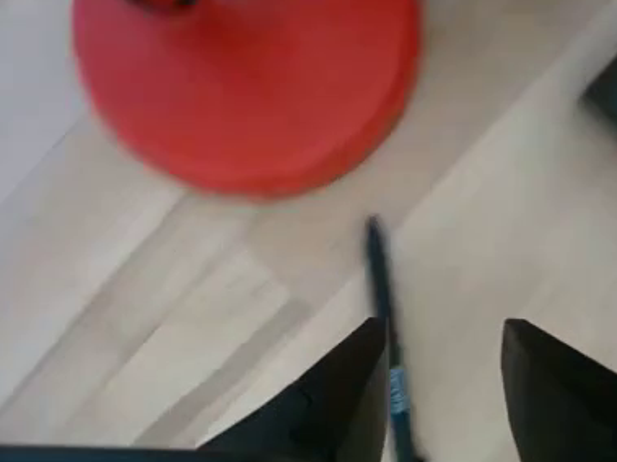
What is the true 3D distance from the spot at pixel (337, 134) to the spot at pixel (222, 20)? Just about 0.063 m.
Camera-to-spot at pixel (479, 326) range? Looks like 0.212 m.
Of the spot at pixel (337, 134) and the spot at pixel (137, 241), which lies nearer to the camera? The spot at pixel (337, 134), it seems.
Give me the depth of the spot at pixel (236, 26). Approximately 0.212 m.
